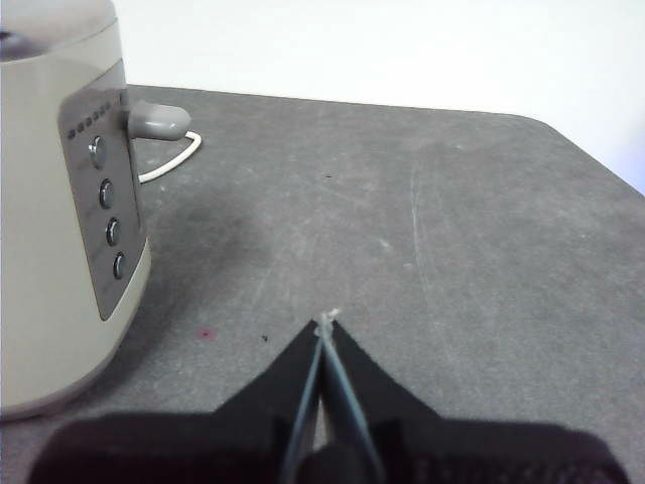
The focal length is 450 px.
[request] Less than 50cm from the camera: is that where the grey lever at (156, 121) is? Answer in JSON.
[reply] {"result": true}
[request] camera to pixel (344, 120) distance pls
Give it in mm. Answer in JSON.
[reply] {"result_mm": 675}
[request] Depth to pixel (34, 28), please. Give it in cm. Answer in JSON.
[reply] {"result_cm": 16.1}
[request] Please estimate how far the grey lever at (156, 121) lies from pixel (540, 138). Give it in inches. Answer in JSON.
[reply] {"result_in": 24.1}
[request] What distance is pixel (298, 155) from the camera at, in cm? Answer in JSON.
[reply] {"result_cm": 54.9}
